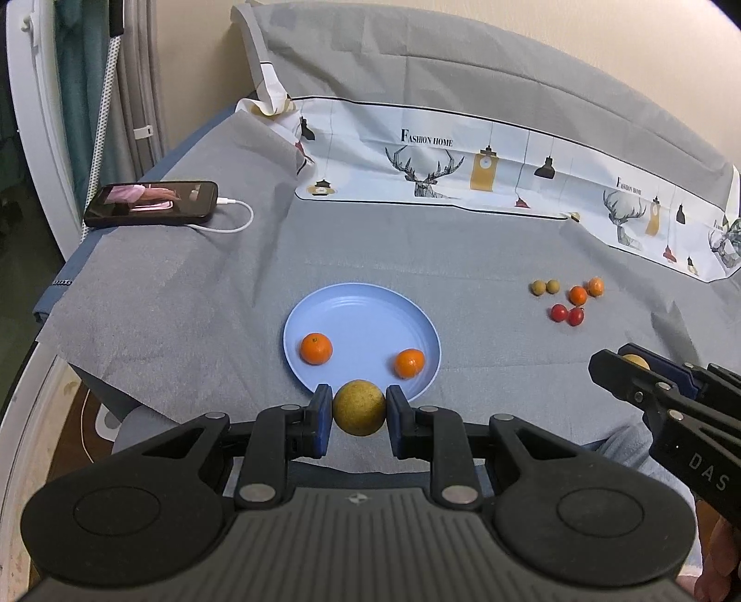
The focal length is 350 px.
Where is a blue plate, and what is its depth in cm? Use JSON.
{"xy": [369, 322], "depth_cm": 47.8}
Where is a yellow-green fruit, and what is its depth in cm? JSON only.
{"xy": [359, 406], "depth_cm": 12.4}
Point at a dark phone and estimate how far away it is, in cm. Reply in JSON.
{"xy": [137, 203], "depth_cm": 32.3}
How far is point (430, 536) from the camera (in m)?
0.049
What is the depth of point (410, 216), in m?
0.685
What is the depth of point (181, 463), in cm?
6.5
